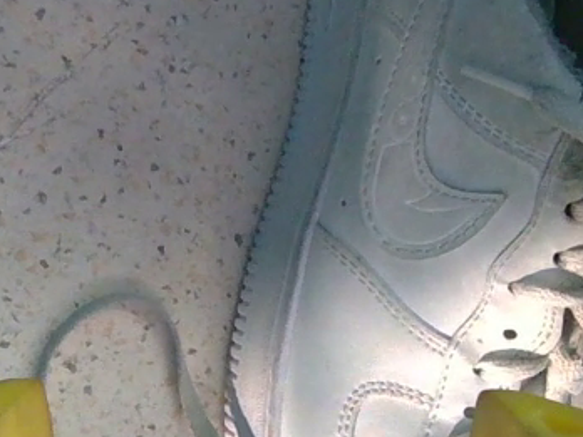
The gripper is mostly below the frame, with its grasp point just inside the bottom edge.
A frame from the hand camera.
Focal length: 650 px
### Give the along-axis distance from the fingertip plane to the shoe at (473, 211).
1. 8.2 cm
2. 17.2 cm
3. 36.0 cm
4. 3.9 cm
1

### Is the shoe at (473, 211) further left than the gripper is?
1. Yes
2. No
2

